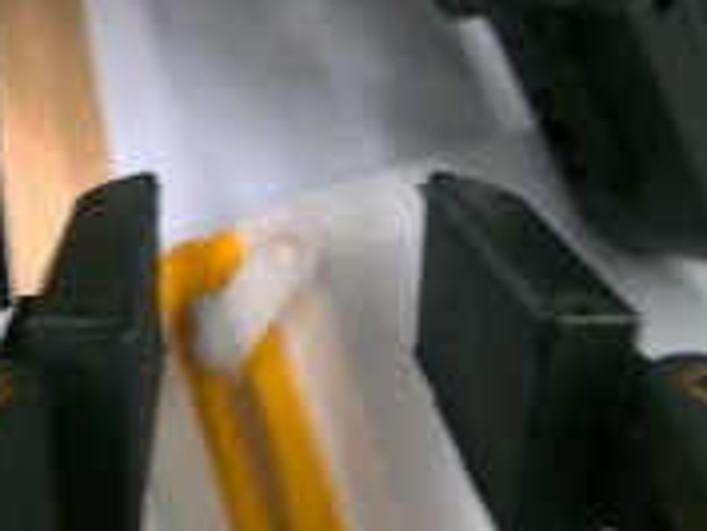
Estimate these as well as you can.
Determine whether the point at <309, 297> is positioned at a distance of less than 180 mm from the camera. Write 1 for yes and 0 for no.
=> 1
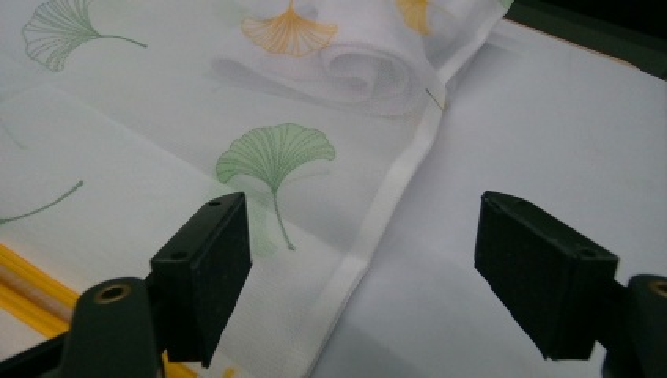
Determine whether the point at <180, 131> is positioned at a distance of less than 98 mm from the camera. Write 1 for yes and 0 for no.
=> 0
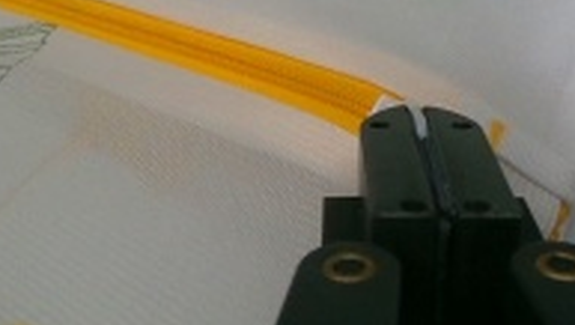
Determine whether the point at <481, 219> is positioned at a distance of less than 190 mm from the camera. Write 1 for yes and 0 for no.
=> 1
